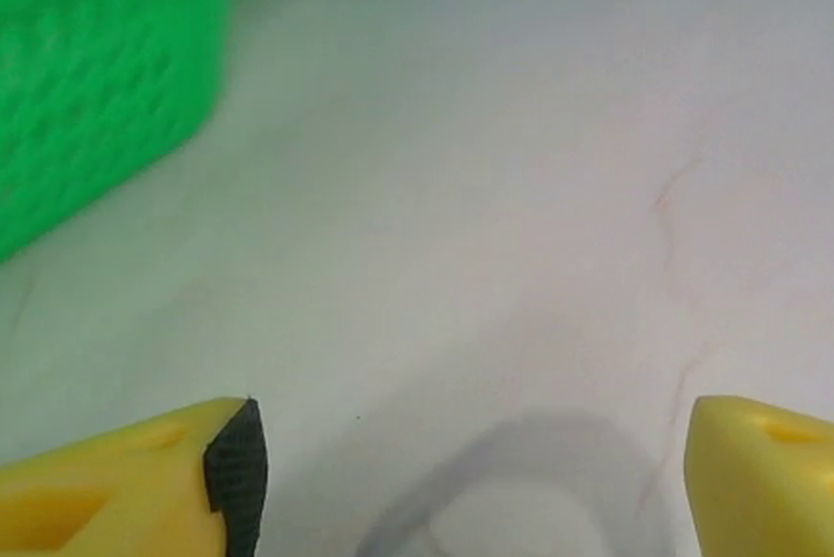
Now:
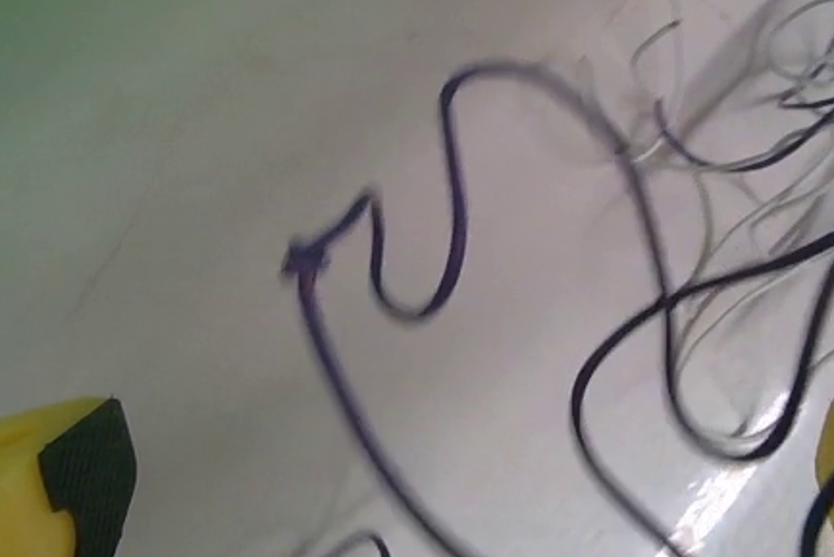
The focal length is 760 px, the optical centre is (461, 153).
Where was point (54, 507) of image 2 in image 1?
on the gripper
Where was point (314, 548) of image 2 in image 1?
out of view
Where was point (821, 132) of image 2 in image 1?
out of view
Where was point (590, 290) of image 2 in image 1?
out of view
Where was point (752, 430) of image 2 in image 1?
out of view
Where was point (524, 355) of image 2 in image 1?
out of view
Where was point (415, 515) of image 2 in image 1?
out of view
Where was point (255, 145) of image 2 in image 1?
out of view
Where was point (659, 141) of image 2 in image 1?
out of view
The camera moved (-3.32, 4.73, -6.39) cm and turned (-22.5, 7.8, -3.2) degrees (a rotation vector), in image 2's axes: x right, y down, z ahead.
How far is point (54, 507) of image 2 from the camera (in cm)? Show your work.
Same point in image 1: it moves with the camera, so can't triangulate
Depth by eye ~ 7.9 cm
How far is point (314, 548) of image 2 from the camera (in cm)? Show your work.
Same point in image 1: out of view, so can't triangulate
Depth by eye ~ 17.4 cm
